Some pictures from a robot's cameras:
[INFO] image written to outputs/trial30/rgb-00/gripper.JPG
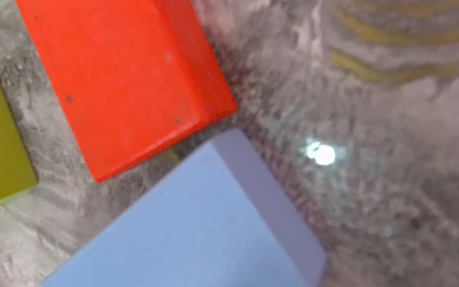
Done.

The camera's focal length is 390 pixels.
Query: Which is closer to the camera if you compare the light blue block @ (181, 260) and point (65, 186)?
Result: light blue block @ (181, 260)
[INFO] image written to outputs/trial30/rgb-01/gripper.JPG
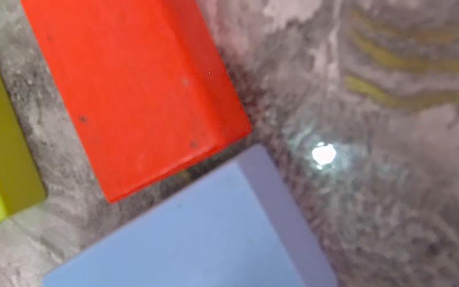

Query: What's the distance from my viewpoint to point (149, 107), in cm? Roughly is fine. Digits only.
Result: 7
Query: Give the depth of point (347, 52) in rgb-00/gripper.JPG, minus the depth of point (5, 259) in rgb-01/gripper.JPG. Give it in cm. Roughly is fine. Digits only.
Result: -4
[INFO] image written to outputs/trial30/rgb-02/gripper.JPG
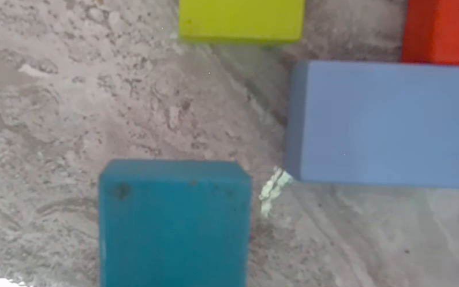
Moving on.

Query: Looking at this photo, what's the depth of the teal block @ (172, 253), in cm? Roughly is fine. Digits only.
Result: 7
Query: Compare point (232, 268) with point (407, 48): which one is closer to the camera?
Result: point (232, 268)
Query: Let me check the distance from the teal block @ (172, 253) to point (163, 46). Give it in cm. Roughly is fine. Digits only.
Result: 6
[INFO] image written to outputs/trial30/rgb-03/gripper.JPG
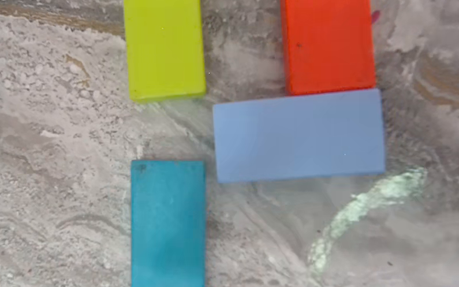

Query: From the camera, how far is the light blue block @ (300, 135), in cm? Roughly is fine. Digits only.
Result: 15
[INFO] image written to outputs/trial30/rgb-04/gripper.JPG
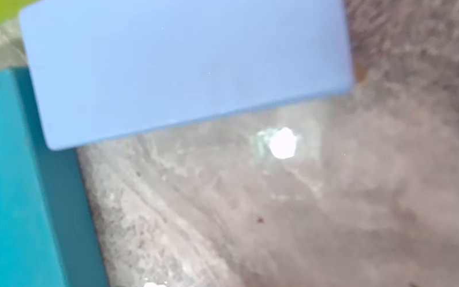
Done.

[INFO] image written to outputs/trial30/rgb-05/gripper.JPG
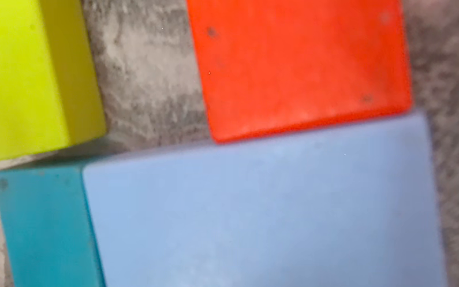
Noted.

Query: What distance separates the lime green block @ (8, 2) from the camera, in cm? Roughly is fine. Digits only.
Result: 8
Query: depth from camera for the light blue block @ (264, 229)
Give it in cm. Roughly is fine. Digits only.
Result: 7
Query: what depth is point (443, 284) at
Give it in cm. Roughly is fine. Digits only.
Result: 6
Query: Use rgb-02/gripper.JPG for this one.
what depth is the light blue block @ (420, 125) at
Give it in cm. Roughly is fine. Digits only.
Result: 11
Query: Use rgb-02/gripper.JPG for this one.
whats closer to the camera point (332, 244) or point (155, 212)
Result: point (155, 212)
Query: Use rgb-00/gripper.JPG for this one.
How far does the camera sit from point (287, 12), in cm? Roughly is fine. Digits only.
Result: 7
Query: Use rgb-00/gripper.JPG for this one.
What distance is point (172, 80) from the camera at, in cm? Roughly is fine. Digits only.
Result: 7
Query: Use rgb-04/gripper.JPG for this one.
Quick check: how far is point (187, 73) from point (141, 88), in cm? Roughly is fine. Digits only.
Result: 1
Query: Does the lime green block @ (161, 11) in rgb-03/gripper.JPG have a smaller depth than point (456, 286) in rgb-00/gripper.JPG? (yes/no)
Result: no
